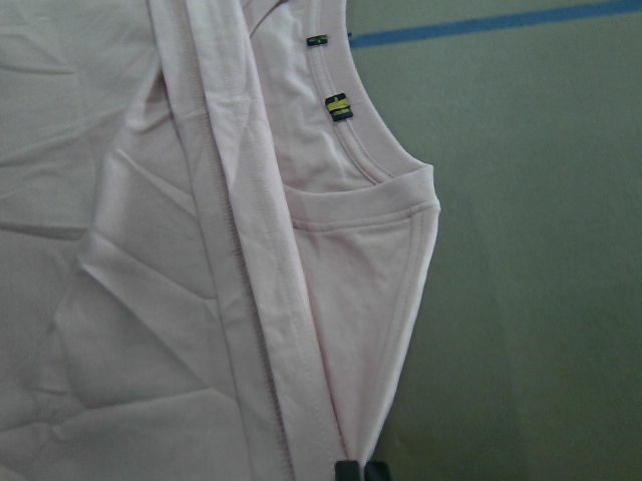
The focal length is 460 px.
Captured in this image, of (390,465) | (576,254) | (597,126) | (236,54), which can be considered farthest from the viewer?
(236,54)

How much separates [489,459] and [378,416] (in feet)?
0.165

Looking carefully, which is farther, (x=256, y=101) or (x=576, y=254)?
(x=256, y=101)

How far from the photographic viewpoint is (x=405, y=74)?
0.845ft

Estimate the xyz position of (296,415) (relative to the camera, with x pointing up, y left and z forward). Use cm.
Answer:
(-7.1, 1.0, 18.6)

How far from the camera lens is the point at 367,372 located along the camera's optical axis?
0.634ft

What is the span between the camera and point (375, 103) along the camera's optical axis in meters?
0.252

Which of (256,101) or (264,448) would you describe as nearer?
(264,448)

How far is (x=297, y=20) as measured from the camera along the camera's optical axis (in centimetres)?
27.8

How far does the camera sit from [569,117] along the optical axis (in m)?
0.239

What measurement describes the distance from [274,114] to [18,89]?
16.3cm

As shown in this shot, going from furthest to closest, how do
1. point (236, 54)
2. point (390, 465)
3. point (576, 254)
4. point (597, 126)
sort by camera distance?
point (236, 54)
point (597, 126)
point (576, 254)
point (390, 465)

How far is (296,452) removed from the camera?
18.2 cm

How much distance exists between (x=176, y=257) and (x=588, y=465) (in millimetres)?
201

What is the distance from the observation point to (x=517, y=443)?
18.7cm

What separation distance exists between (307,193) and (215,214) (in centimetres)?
4.7

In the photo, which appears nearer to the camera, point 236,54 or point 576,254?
point 576,254

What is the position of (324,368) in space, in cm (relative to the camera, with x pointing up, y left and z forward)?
(-5.5, -0.1, 19.6)

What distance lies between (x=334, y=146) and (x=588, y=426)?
169 mm

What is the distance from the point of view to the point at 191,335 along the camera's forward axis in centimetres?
21.6

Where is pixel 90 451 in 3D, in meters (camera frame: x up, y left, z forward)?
(-0.093, 0.101, 0.202)

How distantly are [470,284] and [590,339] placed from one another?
0.054 m

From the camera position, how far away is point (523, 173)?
23.0 centimetres
